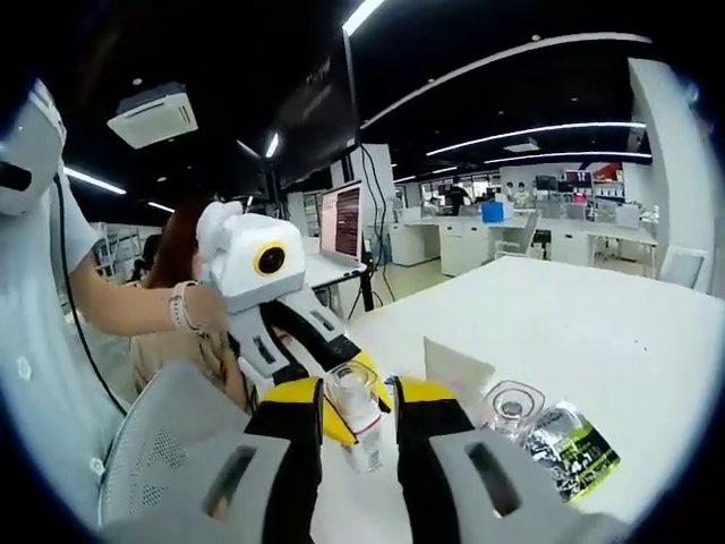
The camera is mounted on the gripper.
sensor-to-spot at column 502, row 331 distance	44.8 centimeters
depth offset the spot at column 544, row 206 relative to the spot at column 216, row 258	261.2 centimeters
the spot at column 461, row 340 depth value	45.9 centimeters
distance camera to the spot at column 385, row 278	337.8 centimeters
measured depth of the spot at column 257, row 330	16.5 centimeters
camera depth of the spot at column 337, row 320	19.8 centimeters
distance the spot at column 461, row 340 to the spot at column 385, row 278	292.4 centimeters
